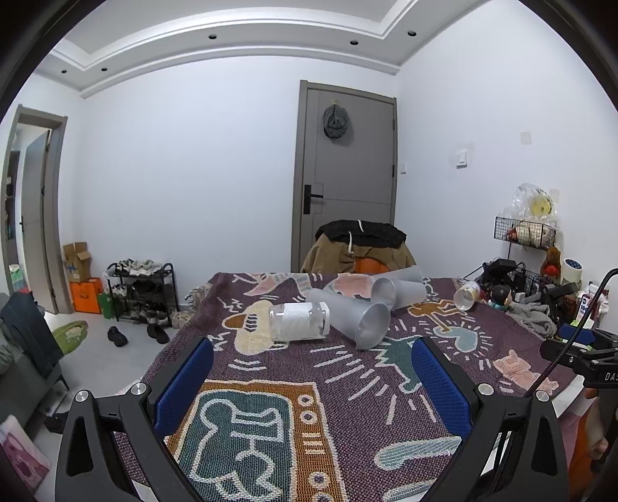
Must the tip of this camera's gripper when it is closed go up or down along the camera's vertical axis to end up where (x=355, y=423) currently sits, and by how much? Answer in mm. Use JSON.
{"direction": "down", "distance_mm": 149}

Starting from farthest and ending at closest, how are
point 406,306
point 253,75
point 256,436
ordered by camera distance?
1. point 253,75
2. point 406,306
3. point 256,436

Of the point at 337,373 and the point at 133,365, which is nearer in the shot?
the point at 337,373

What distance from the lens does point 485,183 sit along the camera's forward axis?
92.8 centimetres

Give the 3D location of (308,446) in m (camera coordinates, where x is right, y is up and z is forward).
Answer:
(-0.003, -0.189, 0.202)

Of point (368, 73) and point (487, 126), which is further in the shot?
point (368, 73)

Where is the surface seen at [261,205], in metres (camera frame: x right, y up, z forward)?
(-0.385, 0.489, 1.787)

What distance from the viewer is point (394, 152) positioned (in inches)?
71.85

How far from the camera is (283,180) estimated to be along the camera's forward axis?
5.787ft

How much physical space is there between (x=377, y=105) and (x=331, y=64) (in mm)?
573

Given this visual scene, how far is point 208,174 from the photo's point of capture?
1644 millimetres

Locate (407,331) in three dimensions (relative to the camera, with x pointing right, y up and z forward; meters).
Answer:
(0.200, -0.132, 0.452)

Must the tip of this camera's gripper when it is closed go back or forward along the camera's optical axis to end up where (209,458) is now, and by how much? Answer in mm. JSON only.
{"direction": "forward", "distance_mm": 34}

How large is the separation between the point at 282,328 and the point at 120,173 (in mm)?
2164

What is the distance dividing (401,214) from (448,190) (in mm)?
624

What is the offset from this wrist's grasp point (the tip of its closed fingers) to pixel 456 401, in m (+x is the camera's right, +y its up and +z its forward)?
(0.053, -0.013, -0.067)

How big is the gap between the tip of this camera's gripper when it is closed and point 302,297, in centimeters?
49.5

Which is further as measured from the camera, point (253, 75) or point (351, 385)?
point (253, 75)

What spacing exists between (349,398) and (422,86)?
2014 mm

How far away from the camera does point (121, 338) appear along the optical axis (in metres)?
1.298

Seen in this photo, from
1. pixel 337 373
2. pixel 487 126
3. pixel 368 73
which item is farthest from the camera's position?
pixel 368 73

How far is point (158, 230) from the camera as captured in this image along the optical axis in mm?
1680

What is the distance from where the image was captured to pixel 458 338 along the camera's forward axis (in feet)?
1.353

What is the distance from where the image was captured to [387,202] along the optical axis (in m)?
1.941

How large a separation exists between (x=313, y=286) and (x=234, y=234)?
1.339 metres

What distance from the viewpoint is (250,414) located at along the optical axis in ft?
0.781

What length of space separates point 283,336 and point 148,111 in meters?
2.237
